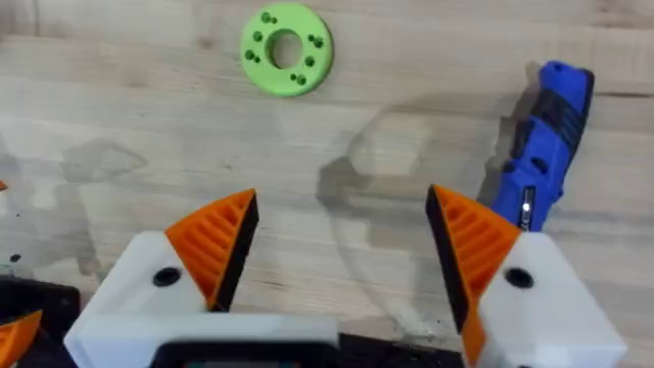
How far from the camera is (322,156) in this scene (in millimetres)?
388

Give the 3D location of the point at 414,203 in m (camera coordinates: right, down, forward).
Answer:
(0.084, 0.026, 0.380)

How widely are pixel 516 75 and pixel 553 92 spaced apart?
42 mm

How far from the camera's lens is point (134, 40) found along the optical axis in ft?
1.32

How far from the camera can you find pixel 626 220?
0.35 meters

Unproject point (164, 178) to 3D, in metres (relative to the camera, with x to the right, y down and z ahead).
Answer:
(-0.187, 0.000, 0.418)

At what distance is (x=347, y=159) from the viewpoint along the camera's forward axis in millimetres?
385

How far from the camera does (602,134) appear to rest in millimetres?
346

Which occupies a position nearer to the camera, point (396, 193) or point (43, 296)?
point (396, 193)

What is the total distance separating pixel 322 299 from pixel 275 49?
26.9 cm

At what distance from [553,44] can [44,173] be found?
1.845 ft

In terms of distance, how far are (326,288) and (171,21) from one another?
329 mm

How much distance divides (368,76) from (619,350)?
31.0cm

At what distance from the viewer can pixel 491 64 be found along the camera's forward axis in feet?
1.16

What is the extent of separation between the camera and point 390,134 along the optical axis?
37.5 cm

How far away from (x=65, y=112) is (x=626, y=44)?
0.58 metres

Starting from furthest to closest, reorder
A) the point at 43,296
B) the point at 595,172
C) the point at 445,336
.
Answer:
the point at 43,296, the point at 445,336, the point at 595,172

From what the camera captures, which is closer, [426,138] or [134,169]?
[426,138]

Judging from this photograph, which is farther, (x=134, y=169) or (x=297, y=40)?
(x=134, y=169)

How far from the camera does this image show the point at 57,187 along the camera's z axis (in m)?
0.44

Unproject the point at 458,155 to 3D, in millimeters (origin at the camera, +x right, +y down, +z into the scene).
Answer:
(125, -22, 368)

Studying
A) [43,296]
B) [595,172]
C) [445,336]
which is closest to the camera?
[595,172]

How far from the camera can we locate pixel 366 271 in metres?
0.40
